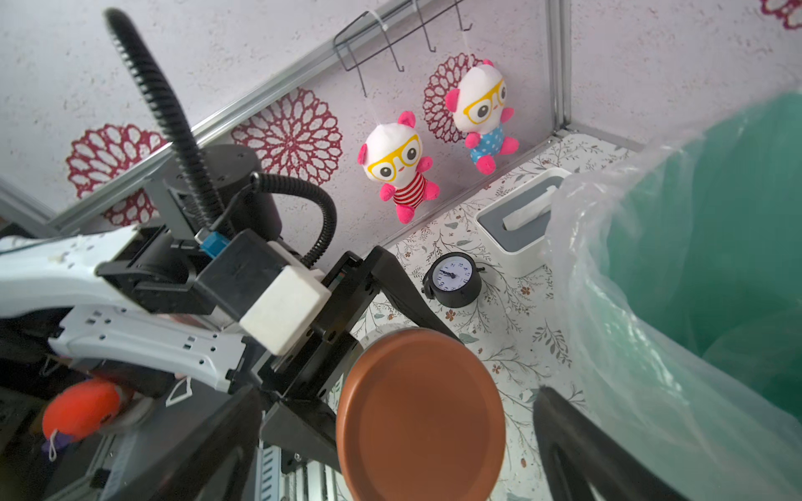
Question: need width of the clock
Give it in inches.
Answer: 3.7 inches

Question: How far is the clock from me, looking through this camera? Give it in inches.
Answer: 19.0 inches

